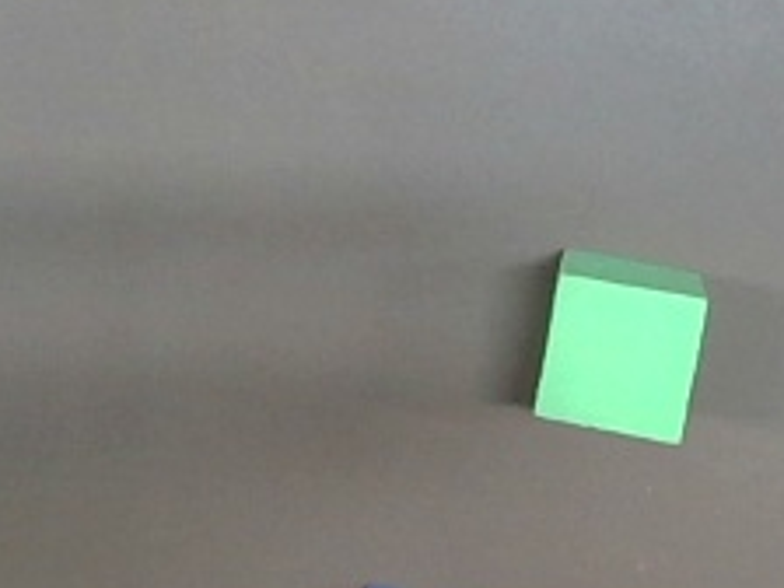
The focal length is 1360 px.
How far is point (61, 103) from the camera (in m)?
0.588
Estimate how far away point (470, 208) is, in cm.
58.8
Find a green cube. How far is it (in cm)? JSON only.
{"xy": [621, 351], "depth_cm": 53.7}
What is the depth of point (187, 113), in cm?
58.7
